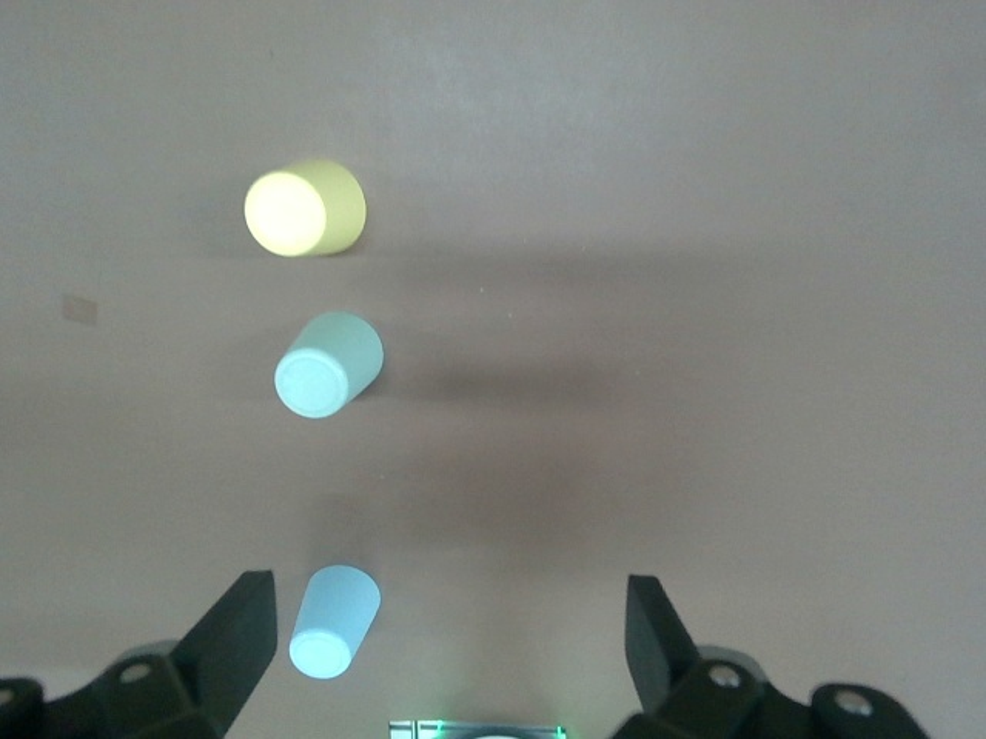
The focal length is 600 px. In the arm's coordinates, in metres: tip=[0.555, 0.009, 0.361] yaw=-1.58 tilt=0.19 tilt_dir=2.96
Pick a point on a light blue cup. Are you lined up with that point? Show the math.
Light blue cup: at (333, 357)
Going straight down, the gripper lands at: (493, 314)
Offset right in the image ≈ -0.117 m
Offset up in the image ≈ -0.015 m
Image right, in the arm's axes = (cos(yaw), sin(yaw)) = (cos(-1.58), sin(-1.58)) = (-0.009, -1.000)
Image up, in the arm's axes = (-sin(yaw), cos(yaw)) = (1.000, -0.009)
Move = offset right × image right + offset up × image up = -0.117 × (-0.009, -1.000) + (-0.015) × (1.000, -0.009) = (-0.014, 0.117) m
Target = tip + move = (0.555, 0.009) + (-0.014, 0.117) = (0.541, 0.126) m
Length of the move = √((-0.014)² + 0.117²) = 0.118 m
Lined up (within 0.02 m)? 0.118 ≥ 0.02, so no
